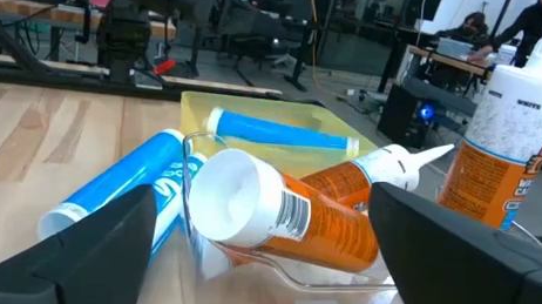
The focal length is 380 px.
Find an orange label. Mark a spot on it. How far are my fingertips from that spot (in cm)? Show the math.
Where the fingertips would meet: pixel (271, 201), depth ≈ 10.9 cm
Orange label: pixel (337, 245), depth ≈ 22.7 cm
Forward = object depth - fingertip depth = 22.7 - 10.9 = 11.8 cm
Right of the fingertips ≈ 5.1 cm
Down from the fingertips ≈ 4.7 cm
Straight-line distance = sqrt(forward^2 + right^2 + down^2) = sqrt(11.8^2 + 5.1^2 + 4.7^2) = 13.7 cm
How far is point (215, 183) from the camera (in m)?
0.204
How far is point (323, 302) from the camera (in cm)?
32.3
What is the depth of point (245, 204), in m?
0.190
